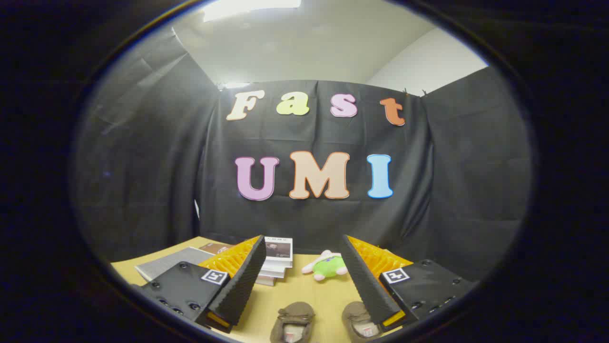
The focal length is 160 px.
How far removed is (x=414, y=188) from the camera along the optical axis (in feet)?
2.943

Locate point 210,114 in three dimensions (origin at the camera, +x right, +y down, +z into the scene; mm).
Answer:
(-833, -617, 1027)

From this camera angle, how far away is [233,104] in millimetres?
1068

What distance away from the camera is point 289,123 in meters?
1.024

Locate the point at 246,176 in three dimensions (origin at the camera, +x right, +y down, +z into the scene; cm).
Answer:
(-42.3, -1.2, 100.5)

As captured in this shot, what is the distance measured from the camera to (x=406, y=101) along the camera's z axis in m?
1.052

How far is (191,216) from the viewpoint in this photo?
2.754ft

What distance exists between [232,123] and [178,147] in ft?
1.565

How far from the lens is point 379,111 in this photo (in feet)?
3.380

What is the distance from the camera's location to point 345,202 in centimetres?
94.7

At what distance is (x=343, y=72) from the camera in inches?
80.26

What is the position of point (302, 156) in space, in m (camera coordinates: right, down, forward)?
(-0.038, -0.151, 0.987)

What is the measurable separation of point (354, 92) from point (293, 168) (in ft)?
2.853

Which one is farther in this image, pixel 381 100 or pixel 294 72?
pixel 294 72

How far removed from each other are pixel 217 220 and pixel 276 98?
1.141 m

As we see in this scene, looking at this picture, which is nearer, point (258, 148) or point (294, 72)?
point (258, 148)

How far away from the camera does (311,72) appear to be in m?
2.020

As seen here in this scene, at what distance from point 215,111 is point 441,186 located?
1.919 metres

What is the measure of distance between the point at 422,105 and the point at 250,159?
1.627 meters

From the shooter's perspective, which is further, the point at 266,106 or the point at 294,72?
the point at 294,72

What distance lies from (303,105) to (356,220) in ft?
3.239
